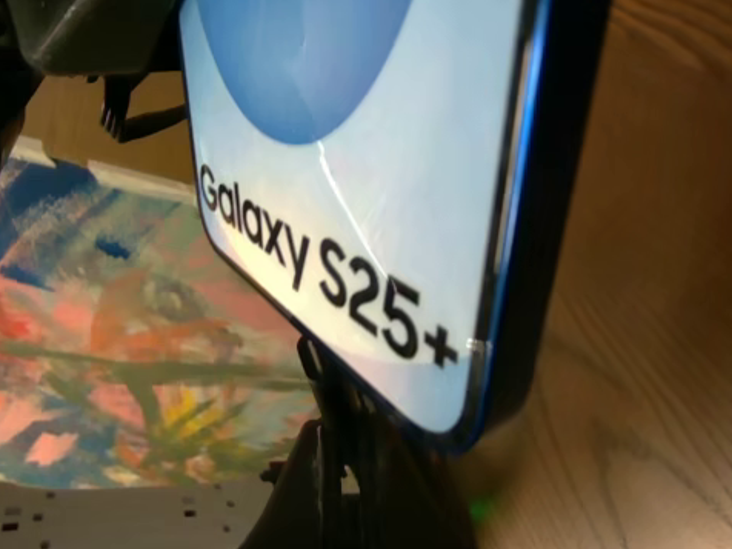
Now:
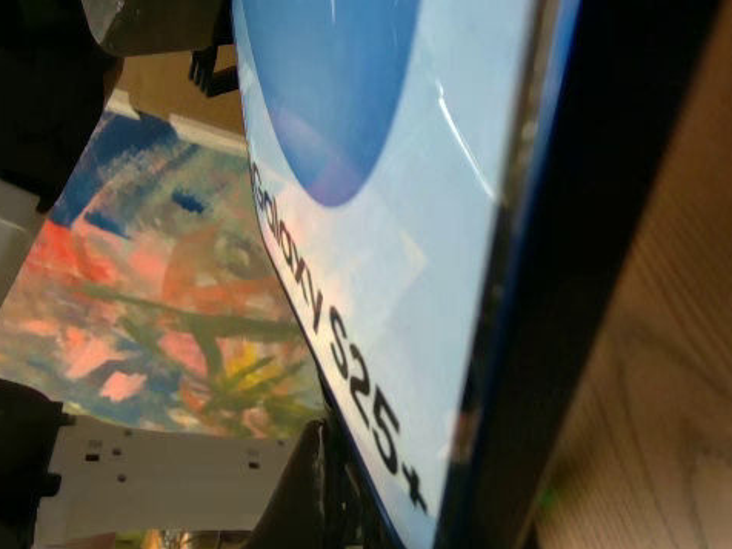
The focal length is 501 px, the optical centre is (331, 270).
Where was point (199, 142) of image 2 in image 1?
[120, 187]
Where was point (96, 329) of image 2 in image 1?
[18, 390]
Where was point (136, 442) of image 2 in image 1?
[60, 503]
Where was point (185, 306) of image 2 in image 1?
[116, 356]
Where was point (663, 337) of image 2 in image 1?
[570, 344]
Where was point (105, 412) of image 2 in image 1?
[33, 480]
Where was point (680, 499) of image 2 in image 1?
[598, 494]
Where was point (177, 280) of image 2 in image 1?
[106, 329]
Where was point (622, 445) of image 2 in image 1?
[544, 449]
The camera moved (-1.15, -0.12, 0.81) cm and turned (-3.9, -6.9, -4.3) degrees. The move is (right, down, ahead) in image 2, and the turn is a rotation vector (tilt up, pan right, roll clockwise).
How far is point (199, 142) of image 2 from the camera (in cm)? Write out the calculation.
Match in image 1: (120, 187)
Lens distortion: small
Without the rotation = (120, 187) rotated by (3.9, 6.9, 4.3) degrees = (193, 143)
Parallax in x = 193 - 199 = -6 px, too small to triangulate
Depth ≈ 80.8 cm
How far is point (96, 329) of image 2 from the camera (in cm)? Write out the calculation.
Match in image 1: (18, 390)
Lens distortion: small
Without the rotation = (18, 390) rotated by (3.9, 6.9, 4.3) degrees = (93, 328)
Parallax in x = 93 - 96 = -3 px, too small to triangulate
Depth ≈ 111.6 cm
